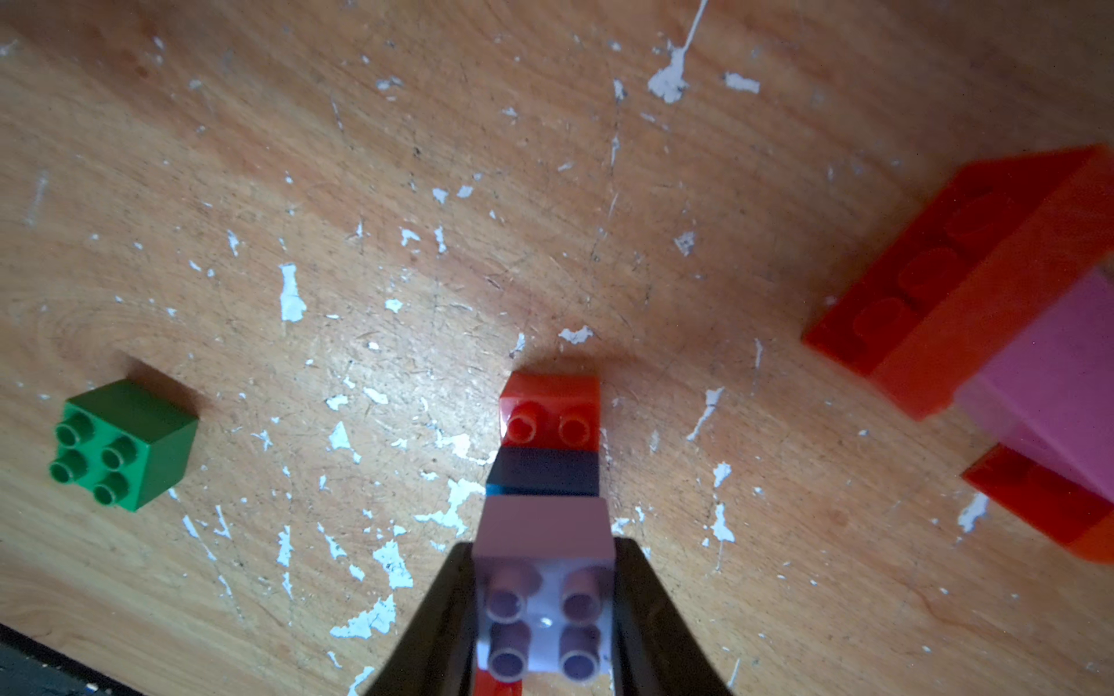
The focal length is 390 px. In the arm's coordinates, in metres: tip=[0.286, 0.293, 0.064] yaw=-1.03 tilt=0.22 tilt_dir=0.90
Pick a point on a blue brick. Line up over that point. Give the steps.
Blue brick: pixel (542, 472)
Spot straight below the gripper: (548, 562)
Error right in the picture ≈ -0.003 m
Error up in the picture ≈ 0.011 m
Picture right, in the arm's axes = (cos(yaw), sin(yaw)) = (cos(-1.03), sin(-1.03)) = (0.515, -0.857)
Picture up, in the arm's axes = (-sin(yaw), cos(yaw)) = (0.857, 0.515)
Move = error right · picture right + error up · picture up = -0.003 · (0.515, -0.857) + 0.011 · (0.857, 0.515) = (0.008, 0.008) m
Target = tip + move = (0.286, 0.293) + (0.008, 0.008) = (0.294, 0.301) m
Distance to move = √(0.008² + 0.008²) = 0.011 m
Already lined up (within 0.02 m)? 0.011 < 0.02, so yes
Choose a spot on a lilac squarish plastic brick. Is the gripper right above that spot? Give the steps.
Lilac squarish plastic brick: pixel (546, 530)
Spot straight below the gripper: (548, 562)
Error right in the picture ≈ 0.000 m
Error up in the picture ≈ 0.009 m
Picture right, in the arm's axes = (cos(yaw), sin(yaw)) = (cos(-1.03), sin(-1.03)) = (0.515, -0.857)
Picture up, in the arm's axes = (-sin(yaw), cos(yaw)) = (0.857, 0.515)
Move = error right · picture right + error up · picture up = 0.000 · (0.515, -0.857) + 0.009 · (0.857, 0.515) = (0.008, 0.005) m
Target = tip + move = (0.286, 0.293) + (0.008, 0.005) = (0.294, 0.298) m
Distance to move = √(0.008² + 0.005²) = 0.009 m
Lined up (within 0.02 m)? 0.009 < 0.02, so yes
